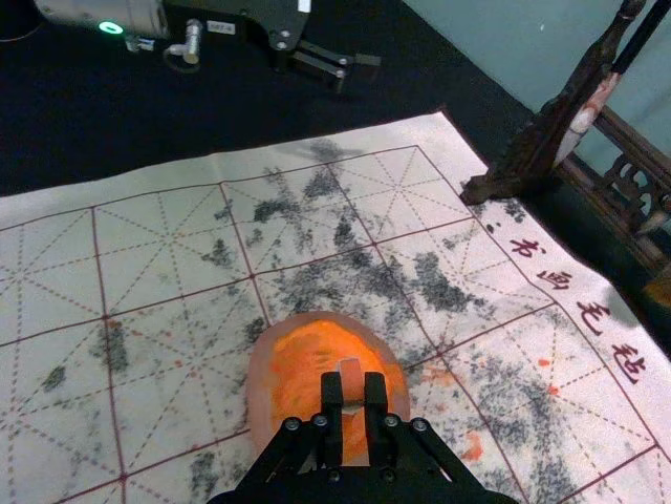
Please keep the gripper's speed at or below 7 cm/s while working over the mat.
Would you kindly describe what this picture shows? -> A black gripper holds a small pinkish-orange piece over a round dish of orange paint on a stained white calligraphy mat with a grid, with another robot arm and a dark wooden stand nearby.
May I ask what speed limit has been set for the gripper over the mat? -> 7 cm/s
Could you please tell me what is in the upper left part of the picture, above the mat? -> It is part of another robot arm, with a small green light and a dark gripper.
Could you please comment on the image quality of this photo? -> The photo looks somewhat grainy and soft, though the main objects are still easy to make out.
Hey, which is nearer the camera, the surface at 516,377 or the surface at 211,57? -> The surface at 516,377
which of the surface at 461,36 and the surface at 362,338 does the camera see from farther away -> The surface at 461,36
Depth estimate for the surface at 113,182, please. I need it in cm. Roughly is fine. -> 34 centimetres
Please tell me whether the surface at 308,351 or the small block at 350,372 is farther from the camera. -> The surface at 308,351
